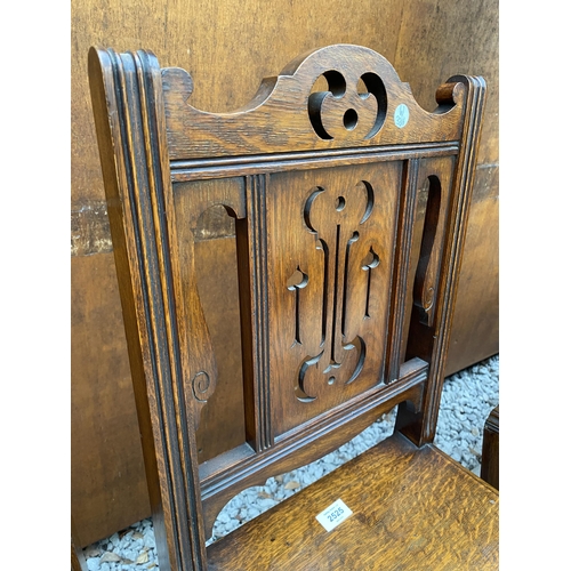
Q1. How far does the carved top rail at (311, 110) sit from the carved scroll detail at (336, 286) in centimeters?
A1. About 24.7 cm

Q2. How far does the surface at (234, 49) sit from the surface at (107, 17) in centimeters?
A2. About 20.1 cm

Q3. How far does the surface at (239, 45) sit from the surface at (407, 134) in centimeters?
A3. About 34.1 cm

